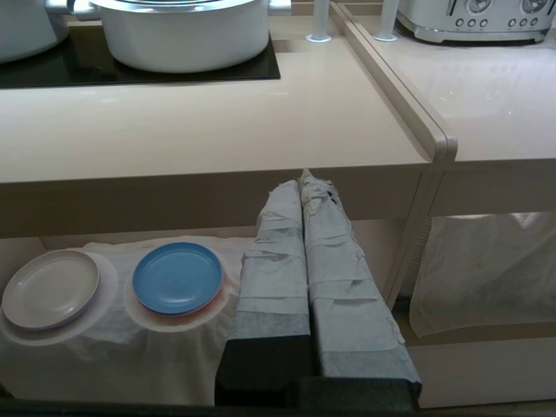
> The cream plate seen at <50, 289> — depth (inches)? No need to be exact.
~32 inches.
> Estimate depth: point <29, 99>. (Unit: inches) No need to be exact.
~24 inches.
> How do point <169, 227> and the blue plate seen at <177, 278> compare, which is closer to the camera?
Point <169, 227>.
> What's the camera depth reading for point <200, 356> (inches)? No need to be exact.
~30 inches.
